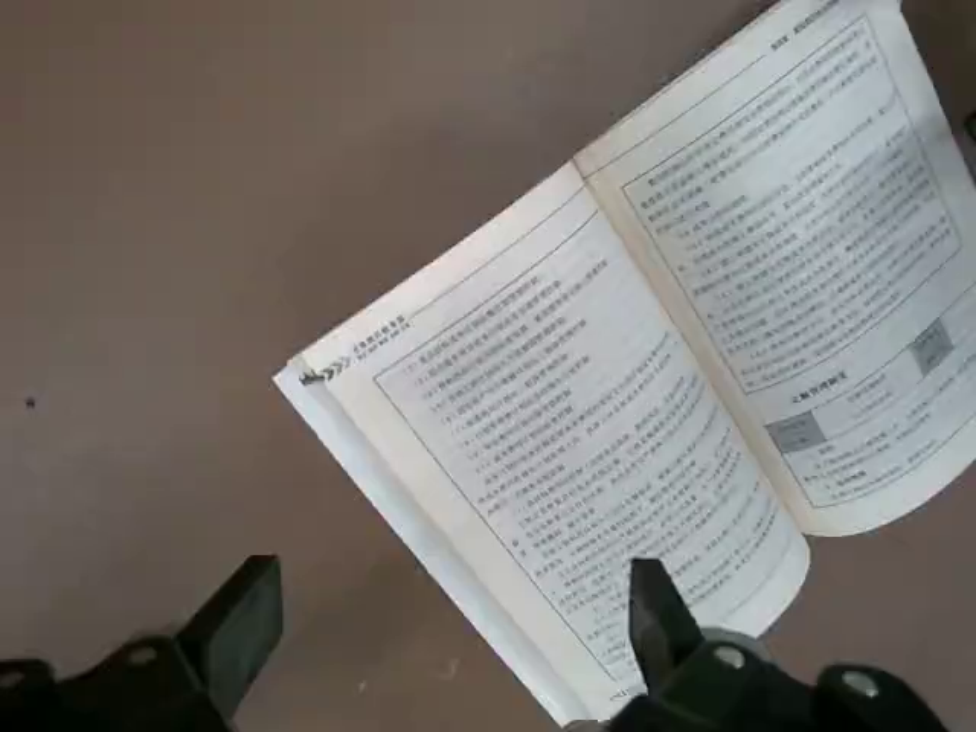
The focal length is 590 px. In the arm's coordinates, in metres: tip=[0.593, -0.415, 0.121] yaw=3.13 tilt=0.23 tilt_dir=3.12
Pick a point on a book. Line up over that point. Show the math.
Book: at (696, 359)
Going straight down, the gripper lands at: (422, 466)
Offset right in the picture ≈ 0.134 m
Offset up in the picture ≈ 0.042 m
Picture right, in the arm's axes = (cos(yaw), sin(yaw)) = (cos(3.13), sin(3.13)) = (-1.000, 0.012)
Picture up, in the arm's axes = (-sin(yaw), cos(yaw)) = (-0.012, -1.000)
Move = offset right * picture right + offset up * picture up = 0.134 * (-1.000, 0.012) + 0.042 * (-0.012, -1.000) = (-0.135, -0.040) m
Goal = tip + move = (0.593, -0.415) + (-0.135, -0.040) = (0.458, -0.455) m
Length of the move = sqrt((-0.135)^2 + (-0.040)^2) = 0.141 m
Lined up to begin with (within 0.02 m)? 0.141 >= 0.02, so no
